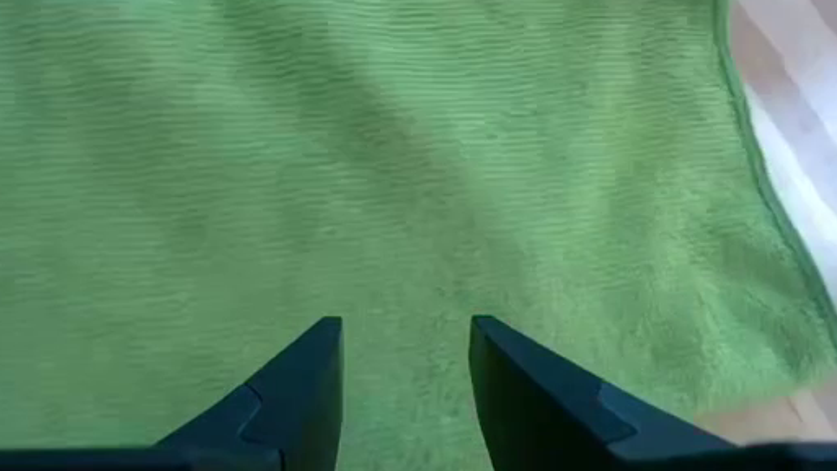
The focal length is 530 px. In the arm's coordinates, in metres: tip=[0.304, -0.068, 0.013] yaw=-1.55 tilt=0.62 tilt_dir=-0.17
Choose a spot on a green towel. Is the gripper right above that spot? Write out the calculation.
Green towel: at (185, 150)
Going straight down, the gripper lands at: (386, 346)
Offset right in the image ≈ -0.053 m
Offset up in the image ≈ 0.049 m
Image right, in the arm's axes = (cos(yaw), sin(yaw)) = (cos(-1.55), sin(-1.55)) = (0.021, -1.000)
Image up, in the arm's axes = (-sin(yaw), cos(yaw)) = (1.000, 0.021)
Move = offset right × image right + offset up × image up = -0.053 × (0.021, -1.000) + 0.049 × (1.000, 0.021) = (0.048, 0.054) m
Goal = tip + move = (0.304, -0.068) + (0.048, 0.054) = (0.352, -0.014) m
Length of the move = √(0.048² + 0.054²) = 0.072 m
Lined up (within 0.02 m)? 0.072 ≥ 0.02, so no
